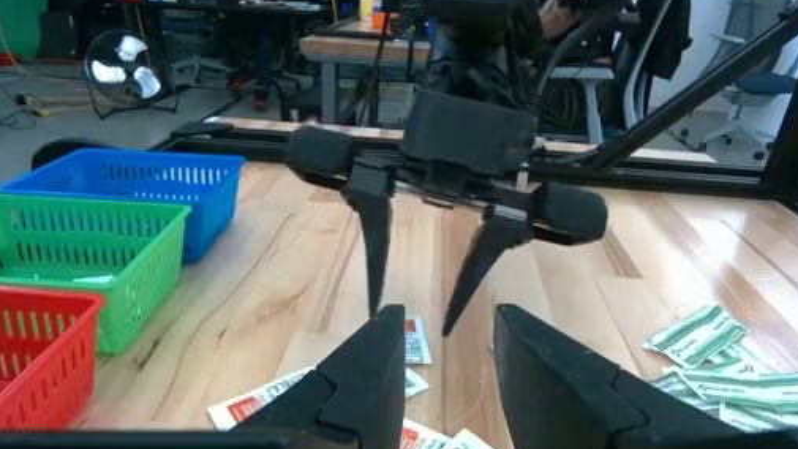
Question: Looking at the image, how far left or right of the fingertips is the green bin at pixel (x=98, y=245)? (Unit: centimetres)
Answer: 23.7 cm left.

Question: Give me the range from the camera to the green bin at pixel (x=98, y=245). (Unit: centimetres)
Answer: 37.4 cm.

